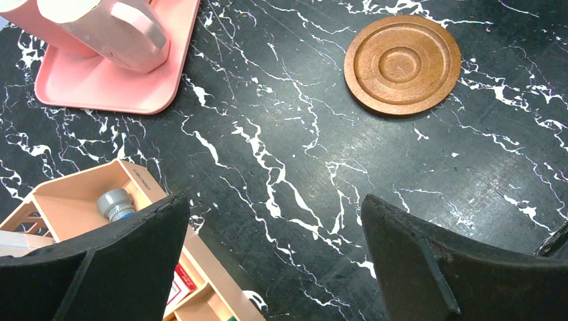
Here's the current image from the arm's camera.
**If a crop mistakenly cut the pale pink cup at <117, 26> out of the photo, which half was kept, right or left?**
right

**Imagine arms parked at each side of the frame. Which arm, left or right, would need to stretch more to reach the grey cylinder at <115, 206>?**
right

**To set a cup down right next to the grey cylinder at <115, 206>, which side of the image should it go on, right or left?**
left

